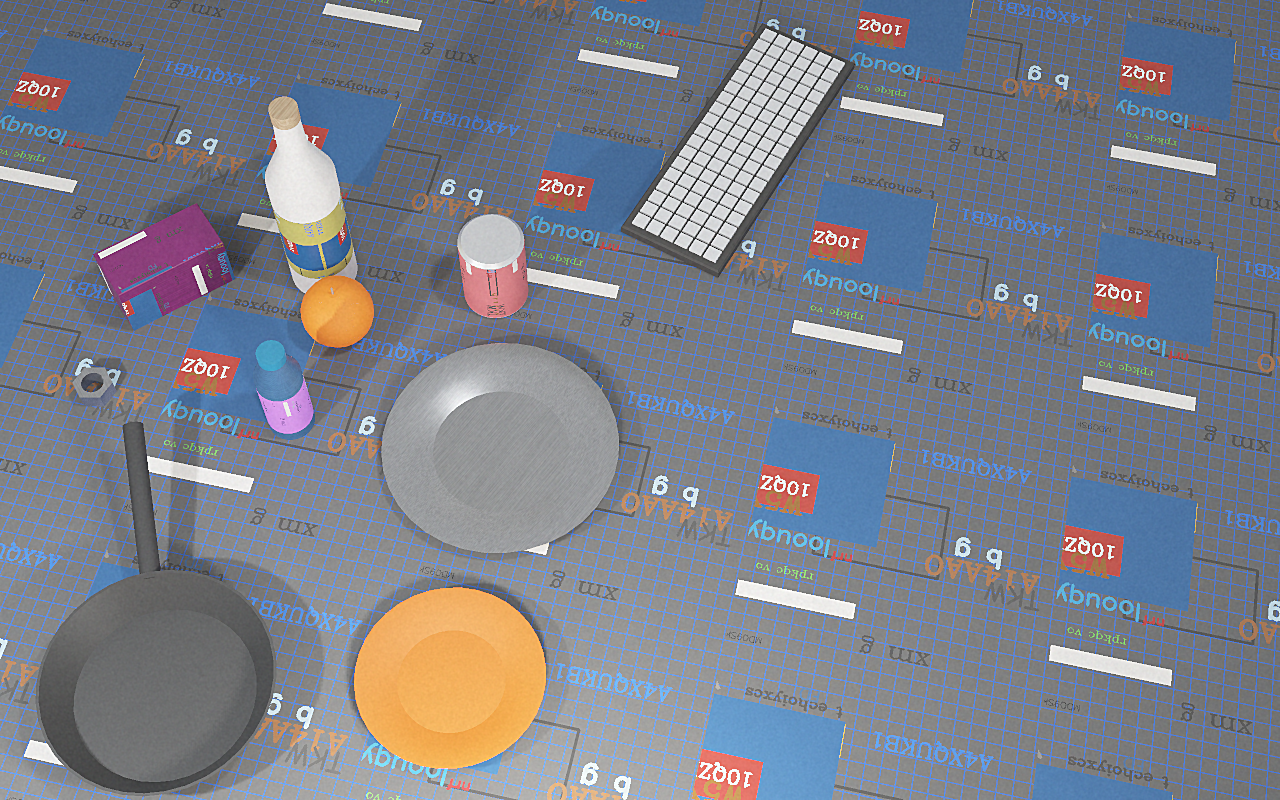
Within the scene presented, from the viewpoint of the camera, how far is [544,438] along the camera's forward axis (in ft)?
6.649

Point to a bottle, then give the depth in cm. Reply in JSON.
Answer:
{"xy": [282, 392], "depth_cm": 193.8}

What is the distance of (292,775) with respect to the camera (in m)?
1.842

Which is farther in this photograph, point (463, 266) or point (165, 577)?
point (463, 266)

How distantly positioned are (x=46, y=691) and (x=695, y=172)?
3.072ft

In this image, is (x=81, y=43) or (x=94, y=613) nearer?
(x=94, y=613)

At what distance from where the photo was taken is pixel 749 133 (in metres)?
2.218

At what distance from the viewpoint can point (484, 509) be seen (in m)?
1.983

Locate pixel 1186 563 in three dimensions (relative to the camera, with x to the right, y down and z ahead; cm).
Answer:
(58.5, 17.5, 196.4)

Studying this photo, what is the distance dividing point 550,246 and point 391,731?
2.021ft

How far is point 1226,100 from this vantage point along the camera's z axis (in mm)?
2270

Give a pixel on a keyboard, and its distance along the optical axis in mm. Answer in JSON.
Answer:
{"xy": [738, 150], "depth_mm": 2205}

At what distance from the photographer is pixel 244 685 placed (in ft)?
6.179

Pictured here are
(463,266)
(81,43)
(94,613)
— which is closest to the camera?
(94,613)

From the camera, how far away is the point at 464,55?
7.529 feet

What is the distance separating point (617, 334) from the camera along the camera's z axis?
209.8 cm

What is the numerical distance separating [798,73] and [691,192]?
0.738 ft

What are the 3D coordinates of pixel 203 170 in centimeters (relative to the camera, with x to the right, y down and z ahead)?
(-52.5, -27.6, 220.5)

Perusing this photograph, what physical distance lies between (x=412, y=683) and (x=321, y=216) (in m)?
0.513
